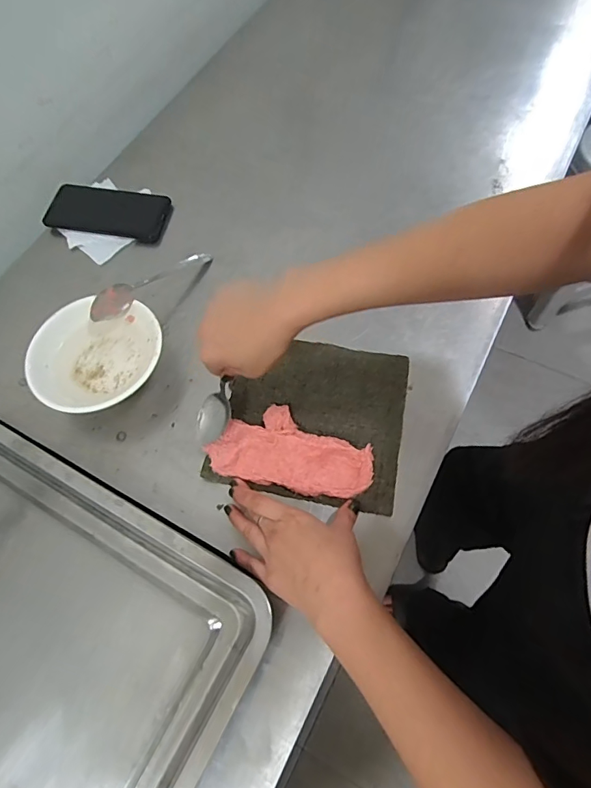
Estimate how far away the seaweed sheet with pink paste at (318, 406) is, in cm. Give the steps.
Opposite edges: (228, 401), (406, 401)
Real size parallel to the image plane ≈ 18.9 cm
Apparent size = 406 - 228 = 178 px
Focal length ≈ 450 px
Depth = focal length * real size / apparent size = 450 * 18.9 / 178 = 47.8 cm
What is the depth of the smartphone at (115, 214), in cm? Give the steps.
Opposite edges: (50, 202), (168, 222)
Real size parallel to the image plane ≈ 16.7 cm
Apparent size = sqrt((168 - 50)^2 + (222 - 202)^2) = 120 px
Depth = focal length * real size / apparent size = 450 * 16.7 / 120 = 62.6 cm
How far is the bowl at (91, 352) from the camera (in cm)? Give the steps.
Opposite edges: (25, 355), (160, 355)
Real size parallel to the image plane ≈ 15.3 cm
Apparent size = 160 - 25 = 135 px
Depth = focal length * real size / apparent size = 450 * 15.3 / 135 = 51.0 cm
